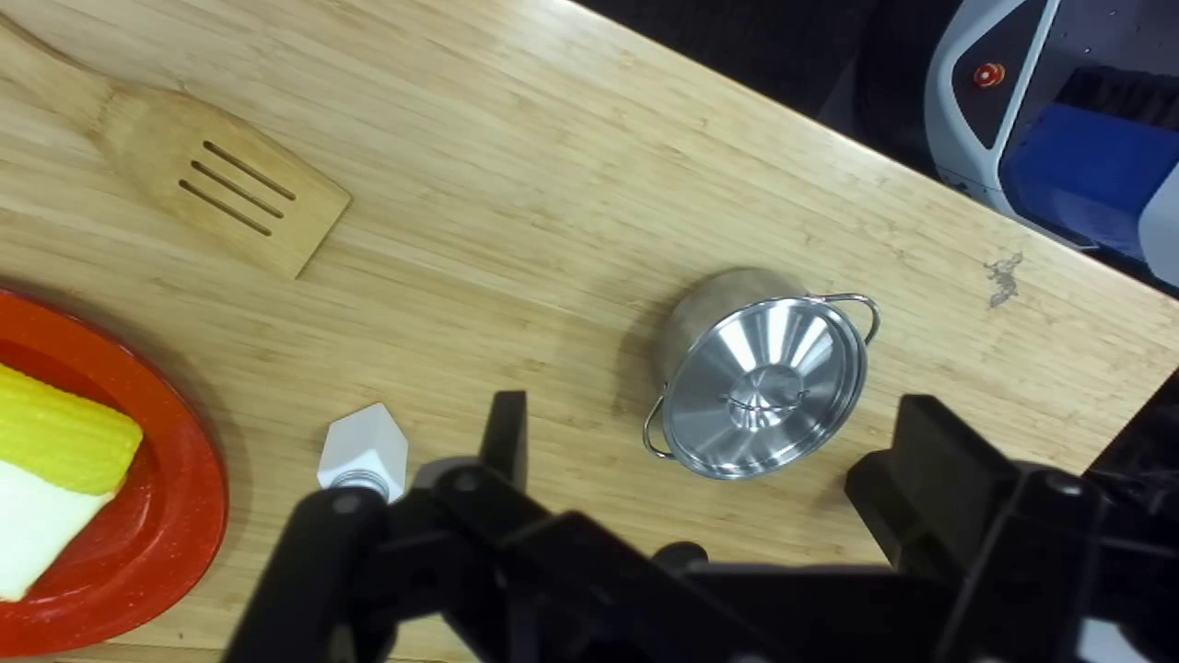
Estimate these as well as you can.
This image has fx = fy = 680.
estimated width of the lid at pixel (714, 428) (centimeters): 12.4
viewer distance to the lid at pixel (714, 428) (centimeters): 39.0
